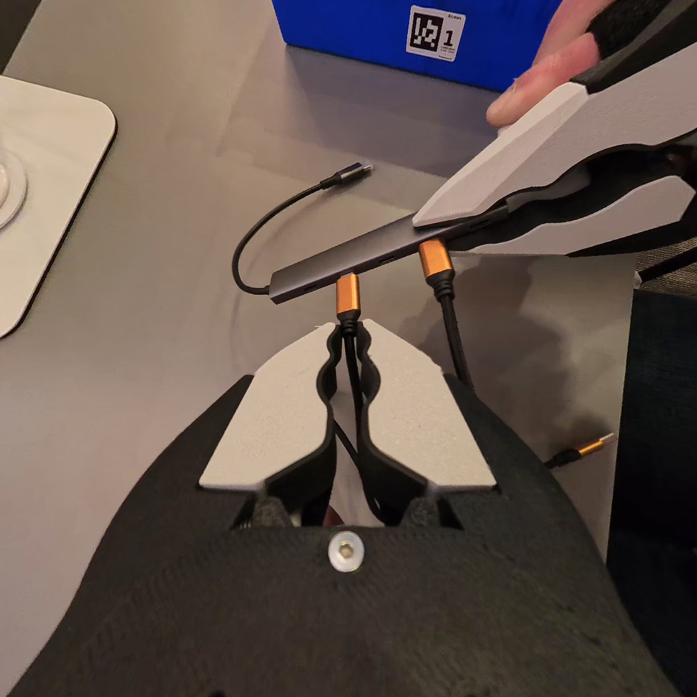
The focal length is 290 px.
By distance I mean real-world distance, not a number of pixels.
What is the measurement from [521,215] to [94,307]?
29.6 centimetres

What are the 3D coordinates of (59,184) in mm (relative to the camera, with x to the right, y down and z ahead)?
(-244, -138, 246)

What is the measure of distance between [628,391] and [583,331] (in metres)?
0.10

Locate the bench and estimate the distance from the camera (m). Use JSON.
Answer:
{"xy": [158, 211], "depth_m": 0.243}

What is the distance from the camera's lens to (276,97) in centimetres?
25.7

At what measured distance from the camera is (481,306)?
220 millimetres

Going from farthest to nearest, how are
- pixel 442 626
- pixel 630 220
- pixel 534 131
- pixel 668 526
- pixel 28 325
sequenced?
pixel 668 526
pixel 28 325
pixel 630 220
pixel 534 131
pixel 442 626

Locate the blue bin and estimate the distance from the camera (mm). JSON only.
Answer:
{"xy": [358, 34], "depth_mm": 238}

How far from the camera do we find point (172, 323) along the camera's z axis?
22.7 centimetres

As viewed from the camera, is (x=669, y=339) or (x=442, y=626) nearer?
(x=442, y=626)

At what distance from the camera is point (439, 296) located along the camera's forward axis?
0.12m

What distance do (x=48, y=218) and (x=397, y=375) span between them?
1.061 ft

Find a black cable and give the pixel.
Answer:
(354, 371)

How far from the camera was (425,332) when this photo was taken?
0.22 meters

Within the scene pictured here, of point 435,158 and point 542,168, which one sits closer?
point 542,168

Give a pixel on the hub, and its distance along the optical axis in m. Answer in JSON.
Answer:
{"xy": [362, 256], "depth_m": 0.143}

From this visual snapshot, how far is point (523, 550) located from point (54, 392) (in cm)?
30.4

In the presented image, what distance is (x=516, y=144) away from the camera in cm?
10.3

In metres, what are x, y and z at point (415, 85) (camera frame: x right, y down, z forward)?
(0.059, -0.229, 0.254)

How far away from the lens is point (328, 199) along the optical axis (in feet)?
0.79

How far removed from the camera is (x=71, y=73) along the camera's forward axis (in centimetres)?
26.9
